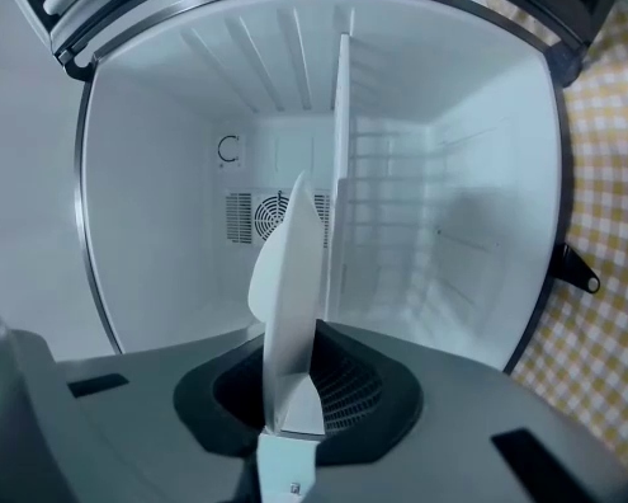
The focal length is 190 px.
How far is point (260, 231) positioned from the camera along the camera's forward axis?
1.027 ft

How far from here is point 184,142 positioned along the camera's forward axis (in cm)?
21.7

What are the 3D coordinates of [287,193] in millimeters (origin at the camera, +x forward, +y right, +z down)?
(294, -42, -92)

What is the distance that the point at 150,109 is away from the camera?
0.472ft

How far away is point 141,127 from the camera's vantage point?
143mm

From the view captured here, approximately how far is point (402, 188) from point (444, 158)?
79 mm

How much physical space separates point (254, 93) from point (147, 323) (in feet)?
1.070

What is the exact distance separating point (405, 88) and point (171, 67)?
253 millimetres

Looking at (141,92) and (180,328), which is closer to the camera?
(141,92)

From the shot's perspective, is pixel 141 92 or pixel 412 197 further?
pixel 412 197

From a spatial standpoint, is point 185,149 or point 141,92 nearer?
point 141,92

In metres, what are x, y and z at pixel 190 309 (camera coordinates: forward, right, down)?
(0.280, -0.200, 0.099)

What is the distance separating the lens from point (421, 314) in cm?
30.2

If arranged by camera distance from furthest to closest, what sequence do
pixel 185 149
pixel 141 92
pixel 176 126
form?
pixel 185 149, pixel 176 126, pixel 141 92

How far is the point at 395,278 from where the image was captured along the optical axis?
0.329 meters

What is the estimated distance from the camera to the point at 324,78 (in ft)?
0.526

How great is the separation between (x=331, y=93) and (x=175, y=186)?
0.244 metres

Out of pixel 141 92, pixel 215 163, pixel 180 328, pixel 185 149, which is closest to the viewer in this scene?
pixel 141 92

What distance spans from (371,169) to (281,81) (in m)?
0.181

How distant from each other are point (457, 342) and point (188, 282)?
391 mm

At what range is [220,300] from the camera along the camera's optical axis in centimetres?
35.6

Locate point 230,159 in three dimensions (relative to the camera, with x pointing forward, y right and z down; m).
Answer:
(0.285, -0.141, -0.154)

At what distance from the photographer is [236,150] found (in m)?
0.280
